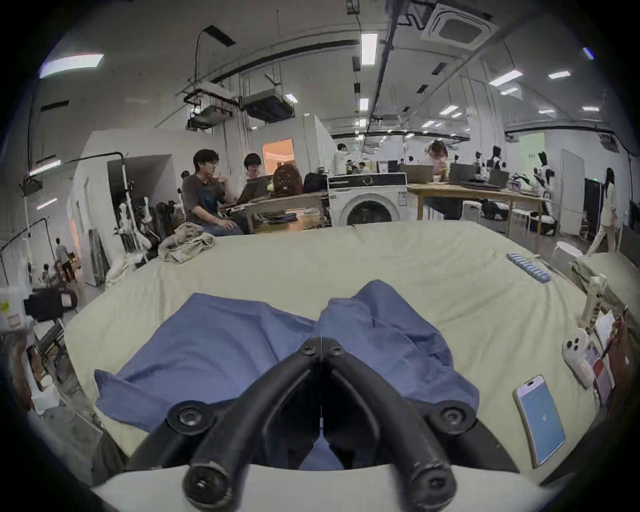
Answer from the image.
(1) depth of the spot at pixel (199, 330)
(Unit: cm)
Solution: 33.8 cm.
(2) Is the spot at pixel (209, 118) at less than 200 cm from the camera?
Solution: No.
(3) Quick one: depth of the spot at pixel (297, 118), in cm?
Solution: 516.0 cm.
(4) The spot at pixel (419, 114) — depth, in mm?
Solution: 6024 mm.
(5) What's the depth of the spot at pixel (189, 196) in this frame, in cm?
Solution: 138.7 cm.
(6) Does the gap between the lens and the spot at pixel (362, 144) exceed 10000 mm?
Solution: No.
